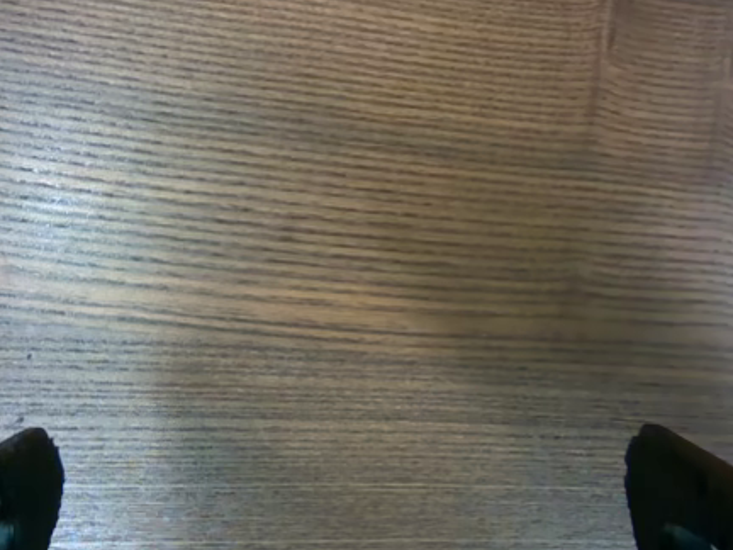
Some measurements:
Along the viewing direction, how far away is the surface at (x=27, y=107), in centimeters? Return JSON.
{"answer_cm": 12.5}
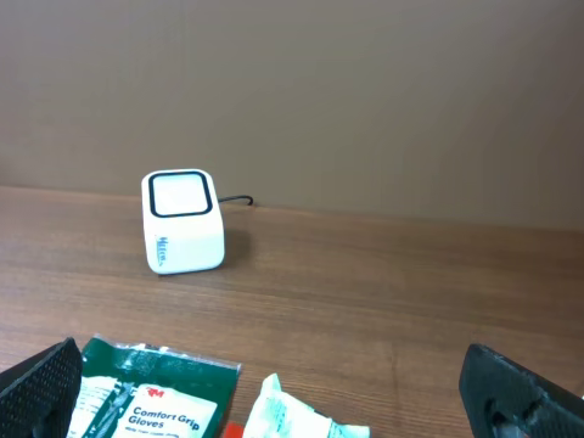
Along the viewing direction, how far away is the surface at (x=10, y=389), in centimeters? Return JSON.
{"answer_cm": 6.8}
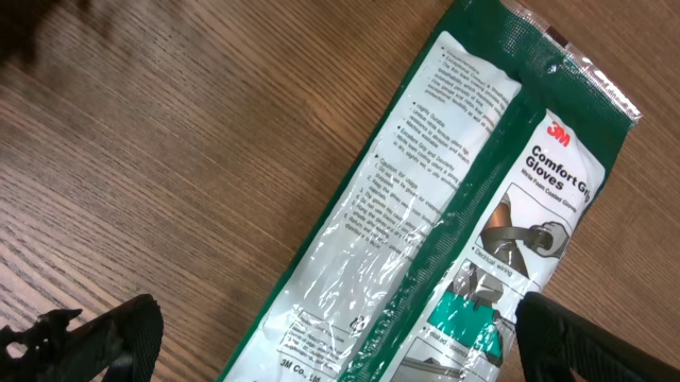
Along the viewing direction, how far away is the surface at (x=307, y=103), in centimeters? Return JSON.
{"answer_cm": 17.5}
